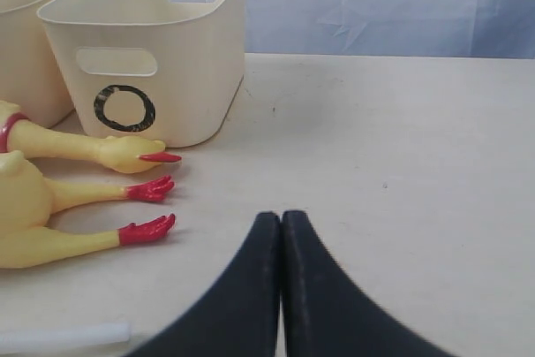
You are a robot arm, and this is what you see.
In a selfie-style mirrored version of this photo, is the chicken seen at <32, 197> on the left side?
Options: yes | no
no
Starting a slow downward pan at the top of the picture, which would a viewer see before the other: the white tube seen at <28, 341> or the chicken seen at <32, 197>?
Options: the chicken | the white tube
the chicken
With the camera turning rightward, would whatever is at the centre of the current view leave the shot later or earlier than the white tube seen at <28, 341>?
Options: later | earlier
later
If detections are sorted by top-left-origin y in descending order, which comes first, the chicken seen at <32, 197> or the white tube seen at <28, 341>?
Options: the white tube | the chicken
the white tube
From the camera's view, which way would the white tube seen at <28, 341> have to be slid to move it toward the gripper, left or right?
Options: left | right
right
